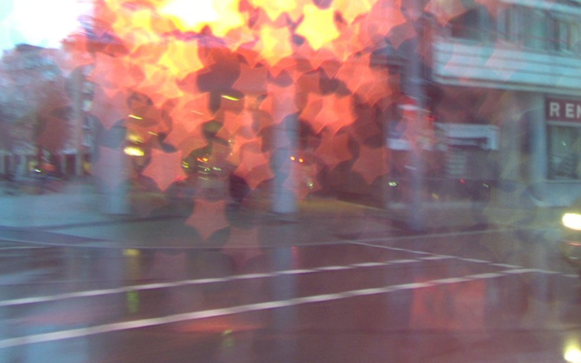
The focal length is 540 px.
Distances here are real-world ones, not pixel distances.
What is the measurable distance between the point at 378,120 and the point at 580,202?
13511 millimetres

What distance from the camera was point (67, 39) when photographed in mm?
16246

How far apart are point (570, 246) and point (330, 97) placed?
57.1 feet

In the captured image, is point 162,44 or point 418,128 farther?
point 162,44

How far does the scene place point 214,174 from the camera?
85.0 feet

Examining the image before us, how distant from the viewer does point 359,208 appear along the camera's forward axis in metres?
18.9

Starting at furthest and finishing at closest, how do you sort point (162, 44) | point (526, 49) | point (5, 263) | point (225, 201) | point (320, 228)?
point (225, 201)
point (526, 49)
point (162, 44)
point (320, 228)
point (5, 263)

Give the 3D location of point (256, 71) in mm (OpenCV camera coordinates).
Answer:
(-1079, -3436, 17508)

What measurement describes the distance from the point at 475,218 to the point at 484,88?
17.3 feet

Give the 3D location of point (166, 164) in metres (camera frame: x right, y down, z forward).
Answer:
(-5.28, -0.71, 23.98)

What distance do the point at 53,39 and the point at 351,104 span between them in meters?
11.0

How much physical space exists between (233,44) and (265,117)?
18.6 feet

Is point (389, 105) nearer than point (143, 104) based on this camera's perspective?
Yes

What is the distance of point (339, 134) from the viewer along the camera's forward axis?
76.6ft

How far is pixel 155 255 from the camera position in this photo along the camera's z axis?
10.5 metres

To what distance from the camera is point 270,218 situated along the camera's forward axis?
643 inches

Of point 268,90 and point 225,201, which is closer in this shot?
point 268,90

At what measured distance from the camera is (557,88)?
19018mm

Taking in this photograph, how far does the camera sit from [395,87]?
19427 mm

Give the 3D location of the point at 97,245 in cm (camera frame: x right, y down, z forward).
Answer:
(-402, 129, 1186)

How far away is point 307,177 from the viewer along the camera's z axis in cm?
2725

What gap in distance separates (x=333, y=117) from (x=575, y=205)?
17127 mm

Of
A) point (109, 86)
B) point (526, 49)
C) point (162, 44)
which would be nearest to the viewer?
point (162, 44)
